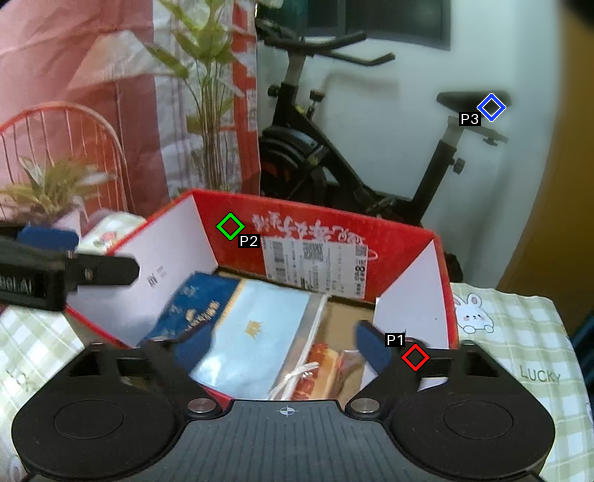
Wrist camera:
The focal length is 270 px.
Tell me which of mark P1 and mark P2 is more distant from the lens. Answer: Mark P2, by depth.
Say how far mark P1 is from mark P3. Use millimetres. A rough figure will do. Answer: 792 millimetres or so.
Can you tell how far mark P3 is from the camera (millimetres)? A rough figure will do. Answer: Estimated at 496 millimetres.
